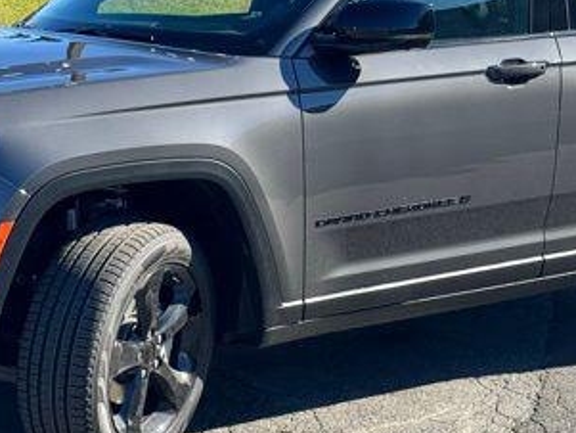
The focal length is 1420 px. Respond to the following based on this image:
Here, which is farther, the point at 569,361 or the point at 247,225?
the point at 569,361

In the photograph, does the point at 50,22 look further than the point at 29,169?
Yes

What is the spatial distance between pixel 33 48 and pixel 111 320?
1.09m

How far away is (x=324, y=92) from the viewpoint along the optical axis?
4.64 meters

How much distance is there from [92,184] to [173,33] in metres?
0.99

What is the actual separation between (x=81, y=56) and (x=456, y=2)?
1380 mm

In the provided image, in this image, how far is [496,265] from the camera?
5.17 m

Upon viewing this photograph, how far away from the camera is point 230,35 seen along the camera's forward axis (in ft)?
15.8

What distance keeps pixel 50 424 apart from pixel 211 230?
0.85m

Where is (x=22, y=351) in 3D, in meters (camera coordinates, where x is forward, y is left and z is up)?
(4.21, 0.79, -0.40)

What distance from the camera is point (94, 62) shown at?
453 centimetres

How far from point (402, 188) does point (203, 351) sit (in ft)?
2.85

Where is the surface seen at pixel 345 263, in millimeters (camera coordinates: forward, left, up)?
(4755, -192, -157)

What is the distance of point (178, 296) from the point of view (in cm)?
455

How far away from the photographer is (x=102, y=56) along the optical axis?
182 inches

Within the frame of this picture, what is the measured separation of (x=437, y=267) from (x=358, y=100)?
70cm

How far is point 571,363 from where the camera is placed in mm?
5831

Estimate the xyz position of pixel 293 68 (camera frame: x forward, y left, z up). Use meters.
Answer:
(4.62, -0.02, 0.48)

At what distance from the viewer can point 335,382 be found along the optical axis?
548 centimetres

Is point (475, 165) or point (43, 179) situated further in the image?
point (475, 165)

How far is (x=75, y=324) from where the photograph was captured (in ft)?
13.7
